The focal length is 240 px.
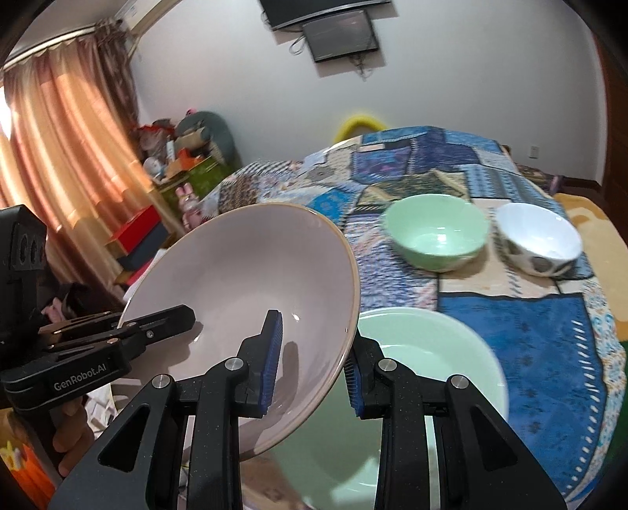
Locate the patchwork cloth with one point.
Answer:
(530, 334)

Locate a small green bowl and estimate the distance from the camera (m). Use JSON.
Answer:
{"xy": [438, 235], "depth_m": 0.317}

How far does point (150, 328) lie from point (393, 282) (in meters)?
0.25

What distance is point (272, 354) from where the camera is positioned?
3.39 inches

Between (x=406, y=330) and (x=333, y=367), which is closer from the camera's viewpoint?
(x=333, y=367)

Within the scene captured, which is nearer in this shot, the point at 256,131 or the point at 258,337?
the point at 258,337

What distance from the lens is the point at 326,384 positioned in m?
0.07

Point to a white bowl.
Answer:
[540, 243]

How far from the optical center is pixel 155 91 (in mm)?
1365

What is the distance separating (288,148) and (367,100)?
64.5 cm

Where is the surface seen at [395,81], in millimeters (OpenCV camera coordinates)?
(515, -1051, 1069)

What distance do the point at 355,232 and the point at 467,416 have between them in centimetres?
37.4

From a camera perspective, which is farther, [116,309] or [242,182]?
[116,309]

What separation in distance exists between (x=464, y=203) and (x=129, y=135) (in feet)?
7.23

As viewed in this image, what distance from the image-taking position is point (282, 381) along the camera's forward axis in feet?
0.38

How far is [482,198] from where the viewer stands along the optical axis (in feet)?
1.26

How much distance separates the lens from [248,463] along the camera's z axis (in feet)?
0.53

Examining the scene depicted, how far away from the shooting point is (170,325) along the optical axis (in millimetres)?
138

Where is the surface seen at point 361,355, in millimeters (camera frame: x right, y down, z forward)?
(19, 34, 81)

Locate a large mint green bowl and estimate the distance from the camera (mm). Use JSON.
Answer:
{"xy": [440, 353], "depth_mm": 176}

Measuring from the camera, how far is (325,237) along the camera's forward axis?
0.415ft
